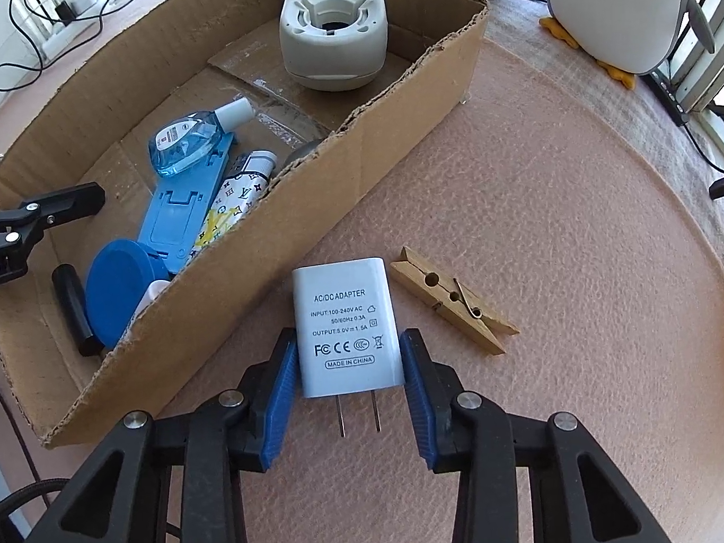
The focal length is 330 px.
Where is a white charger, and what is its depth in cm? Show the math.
Pixel: (349, 349)
Endpoints: (299, 355), (398, 341)
Apparent size = √((398 − 299)² + (355 − 341)²) = 100 px
Actual size ≈ 3.5 cm
Distance from the camera = focal length × actual size ÷ apparent size = 330 × 3.5 ÷ 100 = 11.6 cm
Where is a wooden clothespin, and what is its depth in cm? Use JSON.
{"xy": [458, 304], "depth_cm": 12.0}
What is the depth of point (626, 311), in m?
0.12
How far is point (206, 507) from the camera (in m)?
0.04
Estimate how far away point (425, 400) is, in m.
0.08
